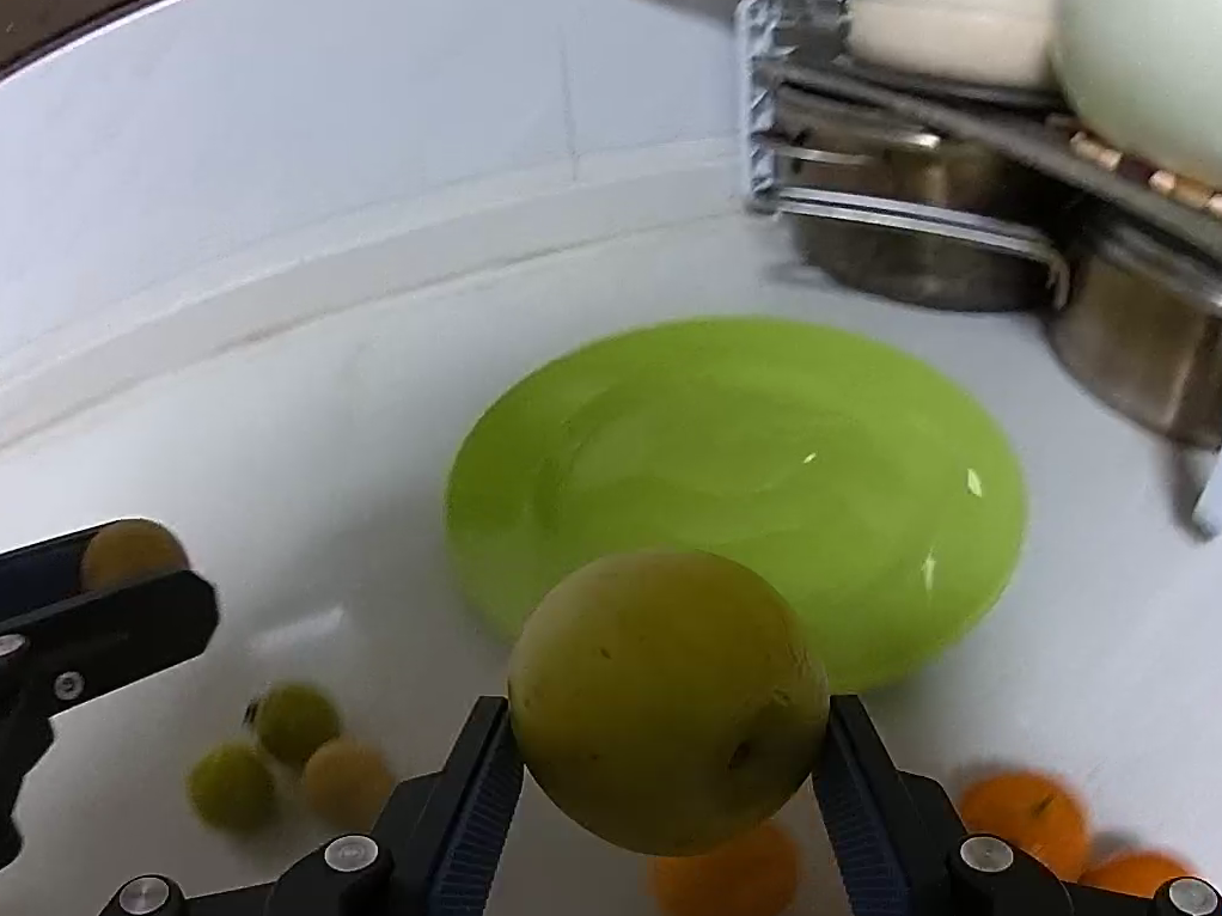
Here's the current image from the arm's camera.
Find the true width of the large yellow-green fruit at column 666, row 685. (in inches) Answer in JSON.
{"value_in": 1.7}
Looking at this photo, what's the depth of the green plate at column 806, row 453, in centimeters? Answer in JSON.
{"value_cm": 30.1}
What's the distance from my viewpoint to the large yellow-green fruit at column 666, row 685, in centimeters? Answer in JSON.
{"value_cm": 9.3}
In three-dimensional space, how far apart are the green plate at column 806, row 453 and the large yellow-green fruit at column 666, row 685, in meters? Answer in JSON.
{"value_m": 0.220}
